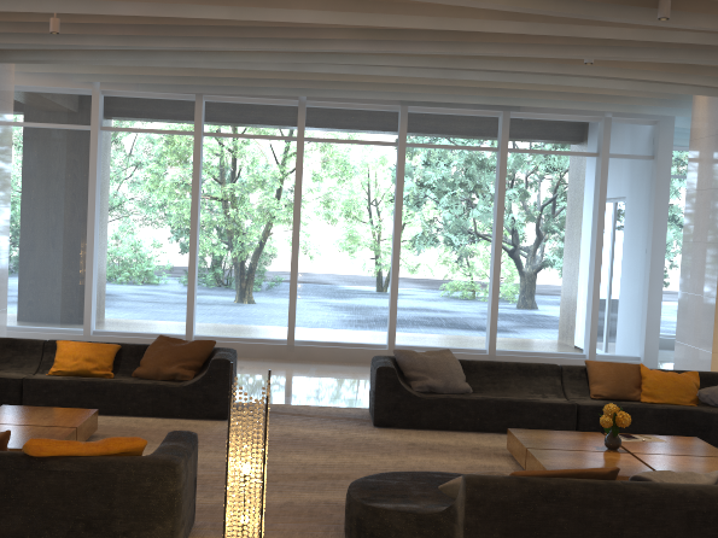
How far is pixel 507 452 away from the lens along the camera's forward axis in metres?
9.01

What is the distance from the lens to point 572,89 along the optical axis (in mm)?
13496

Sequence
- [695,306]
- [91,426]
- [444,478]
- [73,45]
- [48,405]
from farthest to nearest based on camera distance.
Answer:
[695,306] → [73,45] → [48,405] → [91,426] → [444,478]

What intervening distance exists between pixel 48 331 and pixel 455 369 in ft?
21.7

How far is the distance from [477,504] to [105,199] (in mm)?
10162

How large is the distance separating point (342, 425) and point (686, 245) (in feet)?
18.7

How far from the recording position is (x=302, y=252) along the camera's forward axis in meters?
14.7

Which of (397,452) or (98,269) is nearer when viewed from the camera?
(397,452)

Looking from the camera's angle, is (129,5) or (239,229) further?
(239,229)

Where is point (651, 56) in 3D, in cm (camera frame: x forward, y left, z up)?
(972, -262, 191)

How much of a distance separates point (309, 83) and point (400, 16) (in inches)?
196

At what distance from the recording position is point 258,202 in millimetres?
14635

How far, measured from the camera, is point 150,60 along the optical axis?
11834 mm

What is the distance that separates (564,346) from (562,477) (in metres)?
9.41

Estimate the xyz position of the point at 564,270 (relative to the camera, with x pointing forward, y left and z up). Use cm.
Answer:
(1485, -283, -3)

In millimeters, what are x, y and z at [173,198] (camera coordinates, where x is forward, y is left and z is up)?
(14578, 2536, 962)

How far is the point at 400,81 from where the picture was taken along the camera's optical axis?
13.5 metres

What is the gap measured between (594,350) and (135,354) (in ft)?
22.7

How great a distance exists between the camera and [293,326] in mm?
14499

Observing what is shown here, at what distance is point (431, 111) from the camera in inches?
575

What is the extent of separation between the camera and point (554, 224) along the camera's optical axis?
14816mm

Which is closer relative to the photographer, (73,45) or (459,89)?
(73,45)

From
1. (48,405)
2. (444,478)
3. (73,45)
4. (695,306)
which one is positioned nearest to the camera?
(444,478)
